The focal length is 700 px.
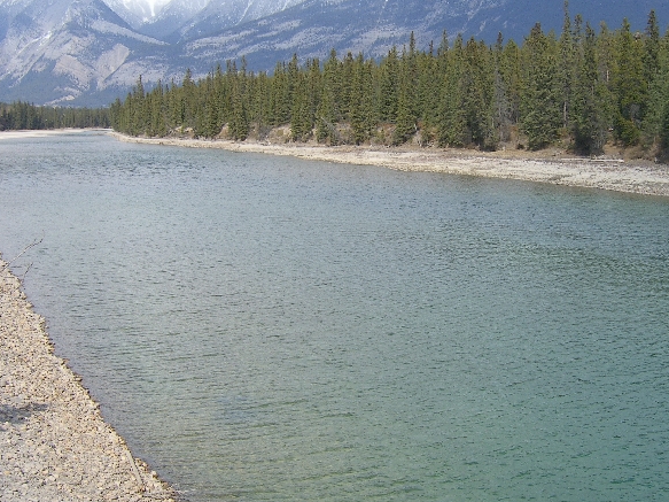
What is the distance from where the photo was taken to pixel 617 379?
67.7ft

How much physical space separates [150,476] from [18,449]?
2906 millimetres

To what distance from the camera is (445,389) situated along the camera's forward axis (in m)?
19.8

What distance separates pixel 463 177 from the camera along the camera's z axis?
252 feet

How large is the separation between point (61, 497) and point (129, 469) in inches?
70.4

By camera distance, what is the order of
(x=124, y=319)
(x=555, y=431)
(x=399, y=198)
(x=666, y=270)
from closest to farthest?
(x=555, y=431)
(x=124, y=319)
(x=666, y=270)
(x=399, y=198)

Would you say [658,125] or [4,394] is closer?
[4,394]

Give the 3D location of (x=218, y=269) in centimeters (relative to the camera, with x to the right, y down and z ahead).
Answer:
(-552, 87, 3389)

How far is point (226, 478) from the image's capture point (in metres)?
15.2

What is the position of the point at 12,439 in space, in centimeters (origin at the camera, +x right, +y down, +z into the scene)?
(-706, 412, 1577)

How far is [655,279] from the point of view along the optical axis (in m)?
32.1

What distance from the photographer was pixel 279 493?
47.7 ft

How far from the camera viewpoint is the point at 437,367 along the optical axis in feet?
70.9

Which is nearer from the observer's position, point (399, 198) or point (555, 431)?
point (555, 431)

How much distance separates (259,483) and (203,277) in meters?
18.4

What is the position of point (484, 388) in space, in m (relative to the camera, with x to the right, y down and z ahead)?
(4.27, 3.91, 19.92)

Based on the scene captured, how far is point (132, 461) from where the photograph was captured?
1557cm

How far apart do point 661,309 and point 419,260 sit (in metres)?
12.2

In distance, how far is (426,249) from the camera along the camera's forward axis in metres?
38.6

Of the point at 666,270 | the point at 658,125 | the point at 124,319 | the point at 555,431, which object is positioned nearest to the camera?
the point at 555,431

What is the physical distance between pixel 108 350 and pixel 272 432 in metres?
8.26

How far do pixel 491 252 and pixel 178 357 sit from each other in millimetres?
20940

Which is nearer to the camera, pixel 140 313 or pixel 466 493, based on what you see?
pixel 466 493
